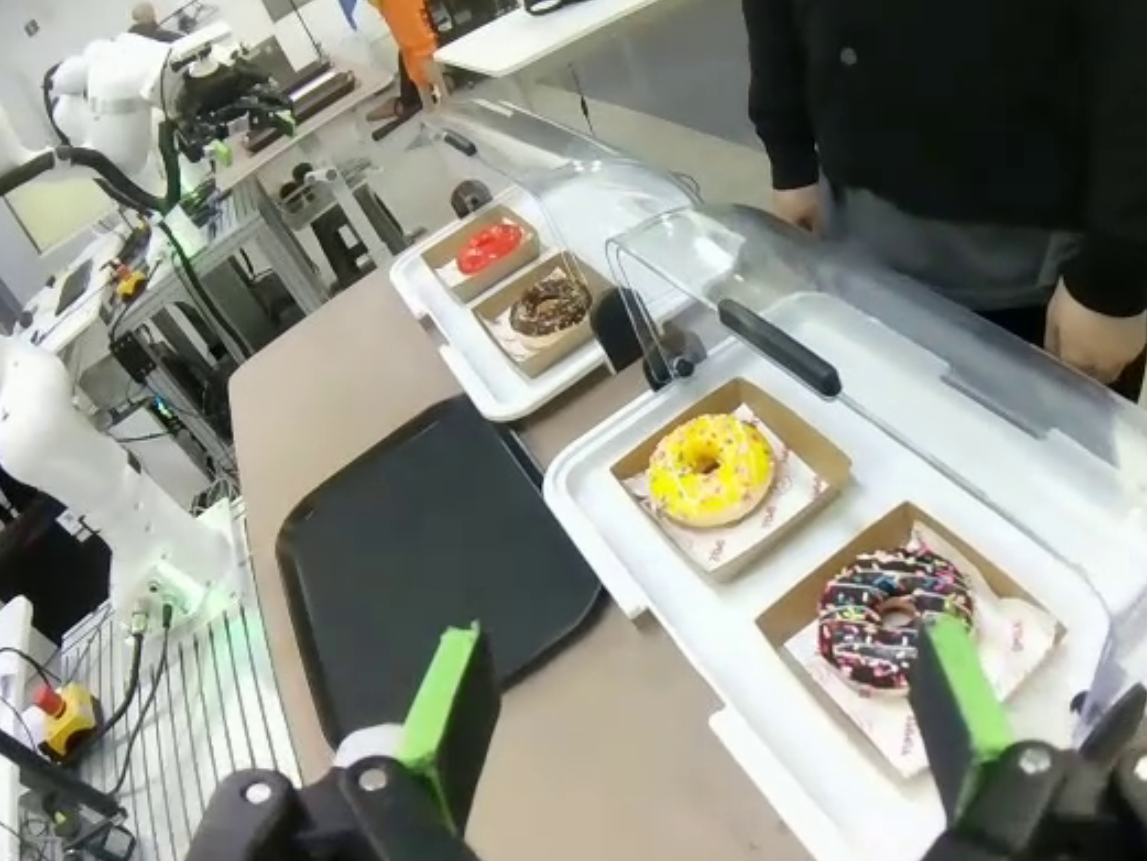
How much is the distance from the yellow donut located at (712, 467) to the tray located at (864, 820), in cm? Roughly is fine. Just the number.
28
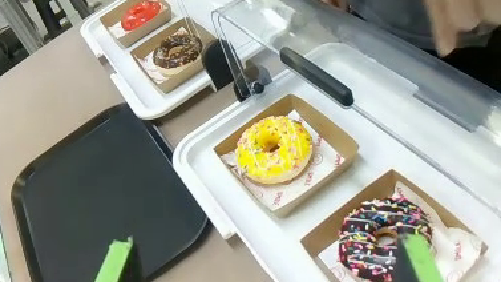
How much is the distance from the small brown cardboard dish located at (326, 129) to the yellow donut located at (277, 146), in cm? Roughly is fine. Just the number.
6
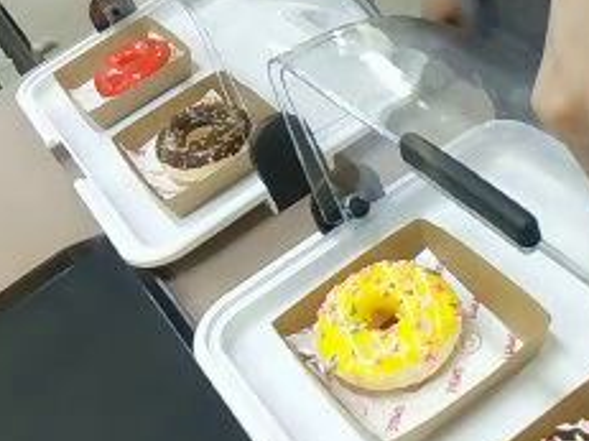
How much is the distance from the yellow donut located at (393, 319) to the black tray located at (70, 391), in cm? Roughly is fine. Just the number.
26
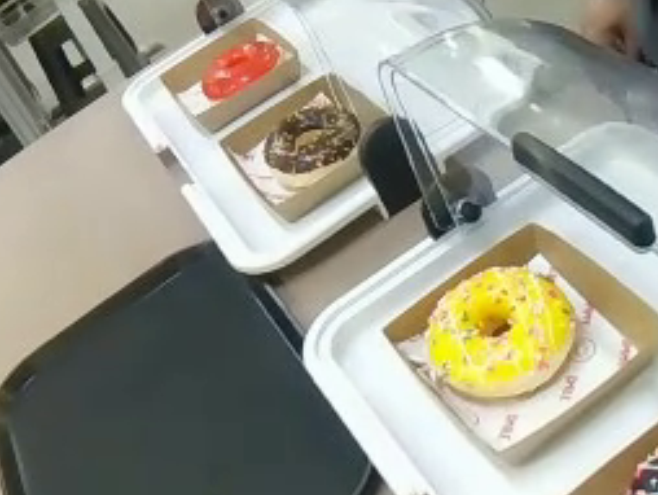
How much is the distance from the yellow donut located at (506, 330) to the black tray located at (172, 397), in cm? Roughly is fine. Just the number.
27
